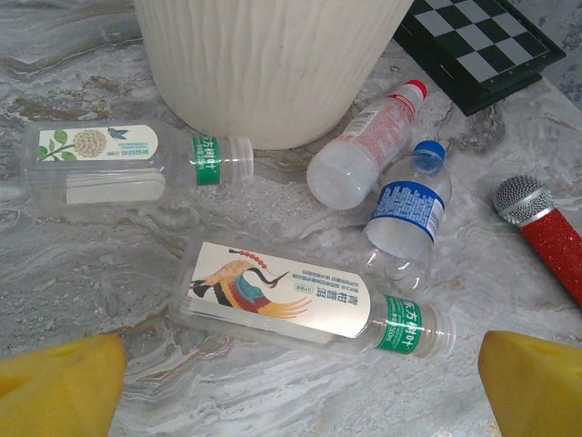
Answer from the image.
[request] Before I do anything, I need to know how wide the blue-labelled bottle at (401,231) is. Give it in inches.
[reply] 2.1
[request] Planning a pinch grasp on the bird-label bottle at (77,163): how wide is it in inches?
[reply] 2.5
[request] Checking: how far is the blue-labelled bottle at (401,231) from the bird-label bottle at (77,163) in inches?
[reply] 9.5
[request] Depth reading at the blue-labelled bottle at (401,231) in inches?
[reply] 11.2
[request] length the blue-labelled bottle at (401,231) please
Give it in inches.
[reply] 5.5
